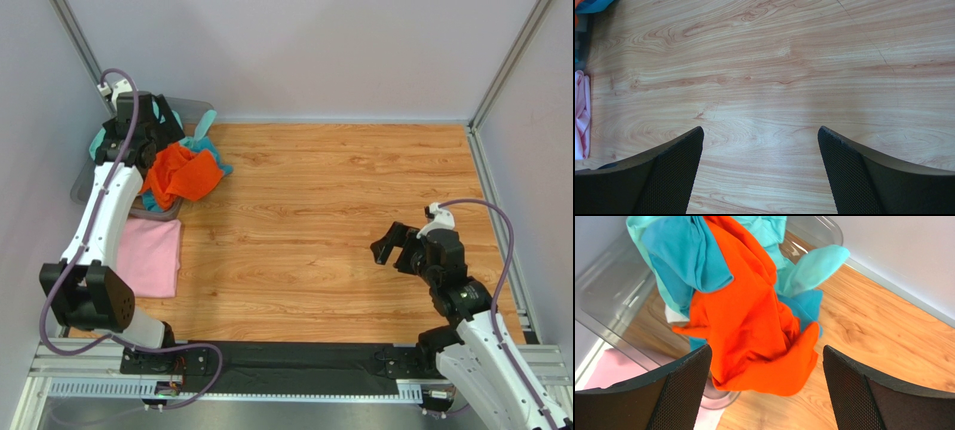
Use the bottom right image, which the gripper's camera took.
Distance between end-effector fingertips and the mint shirt at (811, 267) in centimetres?
27 centimetres
Give the straight-line distance between the teal shirt at (686, 256) and the tool tip. [centimetres]
18 centimetres
Project the fingertip-to-orange cloth at (766, 349) vector onto the approach axis: how long is it in centimetres?
7 centimetres
Tell me the along-axis distance from the gripper's tips to the orange shirt at (753, 327). [centimetres]
9 centimetres
Is the orange shirt at (753, 327) left or right of the gripper, and by how much in centimetres?
Left: 2 centimetres
